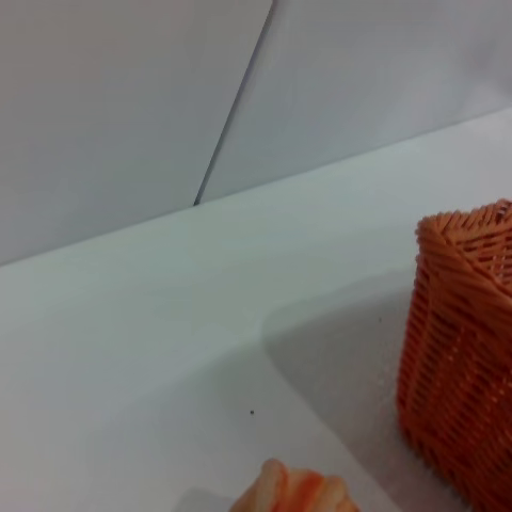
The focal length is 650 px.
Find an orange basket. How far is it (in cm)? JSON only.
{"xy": [463, 340], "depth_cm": 24.5}
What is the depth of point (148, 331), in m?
0.307
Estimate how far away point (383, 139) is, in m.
0.548
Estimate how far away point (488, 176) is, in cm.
57.9
